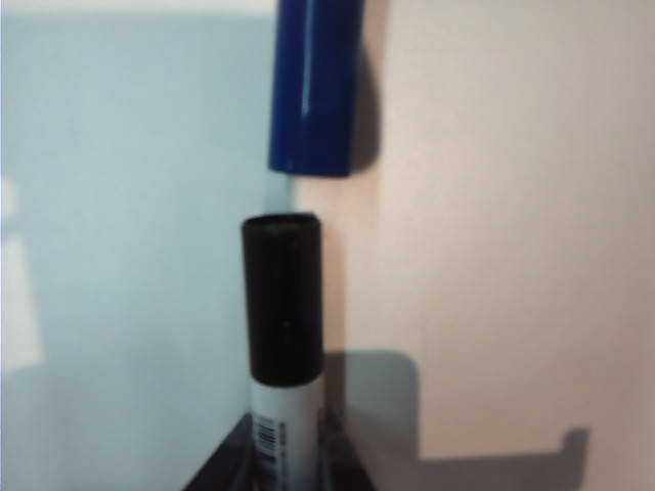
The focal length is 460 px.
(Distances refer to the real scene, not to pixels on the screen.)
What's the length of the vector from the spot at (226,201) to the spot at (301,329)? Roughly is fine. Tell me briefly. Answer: Just about 3 centimetres.
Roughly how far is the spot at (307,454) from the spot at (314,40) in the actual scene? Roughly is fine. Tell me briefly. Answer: Straight line: 7 centimetres.
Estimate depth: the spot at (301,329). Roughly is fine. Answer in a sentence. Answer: It's about 8 centimetres away.
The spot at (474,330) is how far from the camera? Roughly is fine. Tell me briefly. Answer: Somewhere near 10 centimetres.
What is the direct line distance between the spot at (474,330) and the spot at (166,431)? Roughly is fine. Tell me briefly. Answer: About 7 centimetres, straight-line.
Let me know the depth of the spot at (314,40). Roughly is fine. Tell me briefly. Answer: Estimated at 8 centimetres.
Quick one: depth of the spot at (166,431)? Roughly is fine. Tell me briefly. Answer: Around 10 centimetres.
